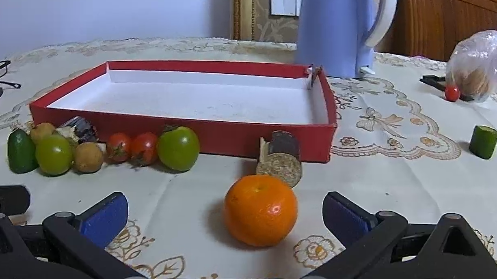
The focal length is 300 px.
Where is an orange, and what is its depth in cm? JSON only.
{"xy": [260, 210], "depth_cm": 15.9}
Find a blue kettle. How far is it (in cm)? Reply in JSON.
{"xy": [338, 34], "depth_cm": 46.2}
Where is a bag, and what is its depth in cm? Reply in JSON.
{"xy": [476, 67], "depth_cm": 35.5}
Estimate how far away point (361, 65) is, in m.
0.474
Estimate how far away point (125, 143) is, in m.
0.246
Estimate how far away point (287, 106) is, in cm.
35.9
